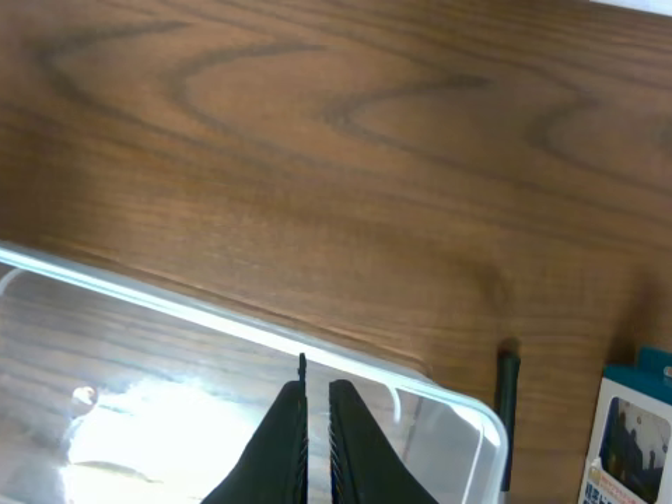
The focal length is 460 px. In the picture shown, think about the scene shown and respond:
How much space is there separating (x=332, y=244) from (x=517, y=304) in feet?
0.415

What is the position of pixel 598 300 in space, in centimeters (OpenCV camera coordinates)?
(17.1, 3.2, 30.3)

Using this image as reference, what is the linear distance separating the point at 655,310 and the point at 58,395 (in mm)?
393

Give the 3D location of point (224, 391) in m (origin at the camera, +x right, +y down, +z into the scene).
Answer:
(-0.072, 0.090, 0.290)

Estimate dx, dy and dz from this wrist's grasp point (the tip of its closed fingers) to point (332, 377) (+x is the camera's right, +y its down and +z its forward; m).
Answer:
(0.002, 0.046, 0.199)

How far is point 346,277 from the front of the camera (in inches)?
11.61

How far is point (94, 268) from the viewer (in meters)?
0.287

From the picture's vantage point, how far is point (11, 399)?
0.928 feet

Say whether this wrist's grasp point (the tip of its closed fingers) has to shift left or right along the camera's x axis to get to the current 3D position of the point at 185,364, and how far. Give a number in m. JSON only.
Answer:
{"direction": "left", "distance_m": 0.093}

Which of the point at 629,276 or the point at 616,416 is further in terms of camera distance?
the point at 629,276

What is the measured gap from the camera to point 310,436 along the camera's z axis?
0.291 meters

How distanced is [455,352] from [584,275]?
9.8 centimetres

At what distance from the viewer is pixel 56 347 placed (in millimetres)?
285

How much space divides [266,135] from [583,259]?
222mm

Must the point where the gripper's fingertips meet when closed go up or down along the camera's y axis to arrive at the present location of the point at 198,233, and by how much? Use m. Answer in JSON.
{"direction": "up", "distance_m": 0.047}

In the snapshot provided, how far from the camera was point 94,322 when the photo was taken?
0.286 m

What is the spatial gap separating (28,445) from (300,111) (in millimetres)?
279

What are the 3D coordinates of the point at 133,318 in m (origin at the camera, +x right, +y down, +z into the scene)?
(-0.131, 0.043, 0.288)

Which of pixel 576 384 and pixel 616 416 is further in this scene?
pixel 576 384

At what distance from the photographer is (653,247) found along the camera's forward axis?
30.5cm

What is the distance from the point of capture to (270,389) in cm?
29.1

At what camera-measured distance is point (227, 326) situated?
29.1 centimetres

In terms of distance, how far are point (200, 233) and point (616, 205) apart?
0.894ft

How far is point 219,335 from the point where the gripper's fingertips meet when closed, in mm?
209
